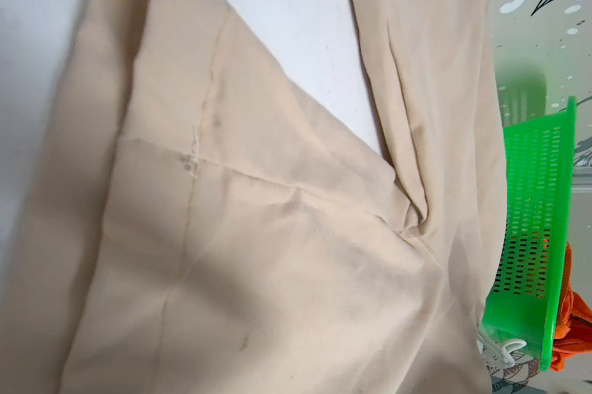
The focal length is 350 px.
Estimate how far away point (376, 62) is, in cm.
16.6
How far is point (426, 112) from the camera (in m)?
0.194
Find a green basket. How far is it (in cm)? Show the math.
Position in the image: (534, 180)
Opposite edges: (518, 339), (543, 116)
Apparent span = sqrt((543 - 518)**2 + (339 - 116)**2) = 224 px
True span ~ 31.5 cm
Distance from the camera = focal length * true span / apparent span = 350 * 31.5 / 224 = 49.2 cm
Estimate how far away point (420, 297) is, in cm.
22.4
